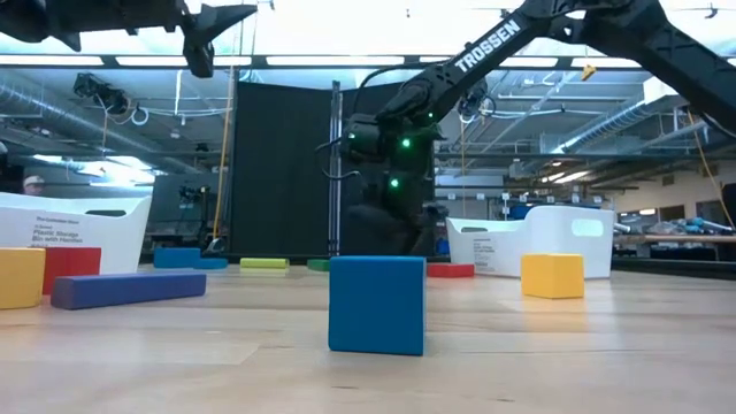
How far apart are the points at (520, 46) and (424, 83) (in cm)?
13.7
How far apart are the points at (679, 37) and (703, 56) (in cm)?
3.3
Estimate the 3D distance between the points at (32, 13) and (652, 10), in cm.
67.6
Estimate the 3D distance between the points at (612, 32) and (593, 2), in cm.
4.3
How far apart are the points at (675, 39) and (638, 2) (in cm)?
5.7
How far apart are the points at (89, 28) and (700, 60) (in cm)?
67.6
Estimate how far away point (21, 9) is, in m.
0.39
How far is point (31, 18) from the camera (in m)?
0.41
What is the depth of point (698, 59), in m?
0.41
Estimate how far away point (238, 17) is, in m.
0.45
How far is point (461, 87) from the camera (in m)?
0.53
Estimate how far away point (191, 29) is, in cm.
44.8
